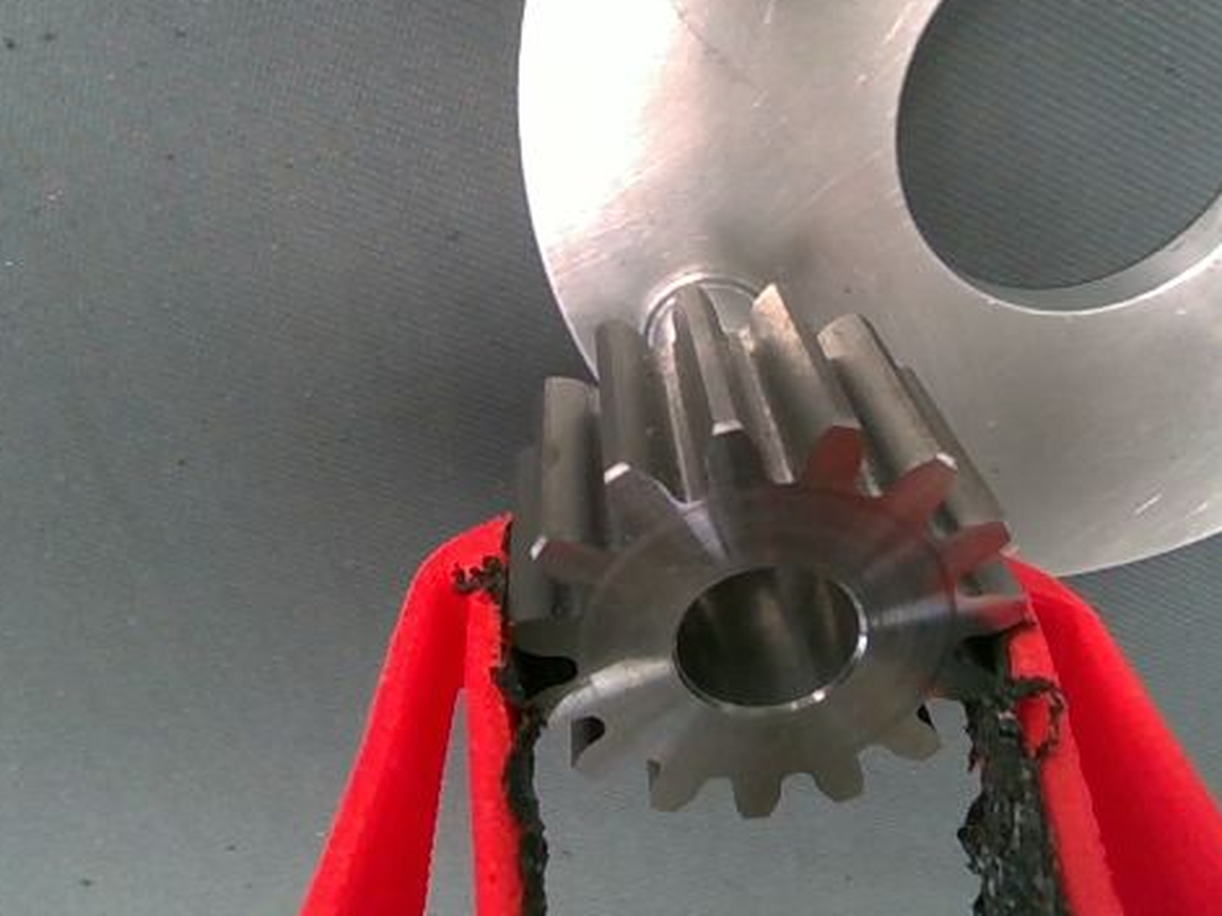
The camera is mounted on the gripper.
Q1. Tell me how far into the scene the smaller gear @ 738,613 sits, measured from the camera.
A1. Around 0.083 m.

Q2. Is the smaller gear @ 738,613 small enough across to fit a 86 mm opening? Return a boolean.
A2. True

